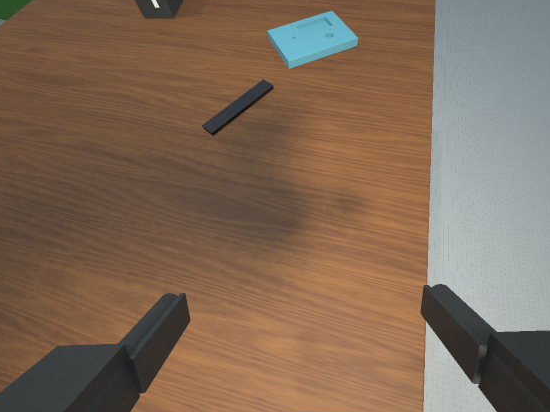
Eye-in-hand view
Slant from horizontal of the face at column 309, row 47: 1 degree
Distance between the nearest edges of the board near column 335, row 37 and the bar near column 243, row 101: 0.043 meters
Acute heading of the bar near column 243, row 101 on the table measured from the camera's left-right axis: 46 degrees
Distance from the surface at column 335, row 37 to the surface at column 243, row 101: 0.170 meters
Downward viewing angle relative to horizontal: 63 degrees
